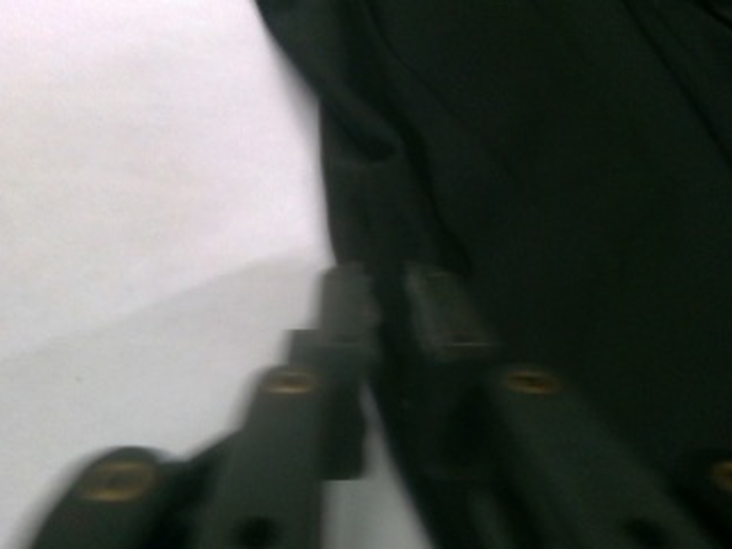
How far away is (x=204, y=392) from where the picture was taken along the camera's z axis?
0.341ft

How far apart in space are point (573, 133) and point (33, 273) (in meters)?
0.151

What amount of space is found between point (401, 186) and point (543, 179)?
0.048 meters

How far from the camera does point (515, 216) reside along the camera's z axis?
12.8 cm

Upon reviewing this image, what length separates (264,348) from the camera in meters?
0.111

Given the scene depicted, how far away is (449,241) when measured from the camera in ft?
0.378

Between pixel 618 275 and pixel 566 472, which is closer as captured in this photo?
pixel 566 472

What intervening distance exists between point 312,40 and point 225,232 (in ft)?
0.192

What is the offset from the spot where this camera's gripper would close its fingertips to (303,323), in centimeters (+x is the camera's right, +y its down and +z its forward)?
(-1.7, 0.4, 0.0)

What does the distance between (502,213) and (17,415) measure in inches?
4.53

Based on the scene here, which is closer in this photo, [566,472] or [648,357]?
[566,472]

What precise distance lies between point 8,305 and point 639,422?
0.465 ft

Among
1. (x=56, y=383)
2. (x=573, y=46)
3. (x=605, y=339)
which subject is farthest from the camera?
(x=573, y=46)

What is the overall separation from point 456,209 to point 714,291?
0.084m

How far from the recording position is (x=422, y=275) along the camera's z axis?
9.9cm

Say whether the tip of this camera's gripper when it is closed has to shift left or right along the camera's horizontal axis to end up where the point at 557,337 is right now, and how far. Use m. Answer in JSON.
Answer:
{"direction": "right", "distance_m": 0.041}

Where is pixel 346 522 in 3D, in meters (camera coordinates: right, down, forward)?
(-0.003, 0.043, 0.085)

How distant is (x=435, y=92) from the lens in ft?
0.455

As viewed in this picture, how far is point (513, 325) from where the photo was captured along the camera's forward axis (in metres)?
0.112

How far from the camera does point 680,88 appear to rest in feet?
0.596

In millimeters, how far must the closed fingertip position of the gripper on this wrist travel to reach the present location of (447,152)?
45

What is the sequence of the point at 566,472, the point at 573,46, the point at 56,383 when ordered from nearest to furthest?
the point at 566,472 < the point at 56,383 < the point at 573,46

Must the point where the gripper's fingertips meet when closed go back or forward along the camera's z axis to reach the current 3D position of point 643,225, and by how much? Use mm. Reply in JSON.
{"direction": "forward", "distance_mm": 33}

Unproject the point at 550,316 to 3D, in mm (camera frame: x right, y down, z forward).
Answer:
(42, 10, 117)

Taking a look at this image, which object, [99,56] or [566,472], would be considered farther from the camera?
[99,56]

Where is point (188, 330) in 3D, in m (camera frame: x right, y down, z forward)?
(-0.039, 0.012, 0.108)

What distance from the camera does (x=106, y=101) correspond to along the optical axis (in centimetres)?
12.0
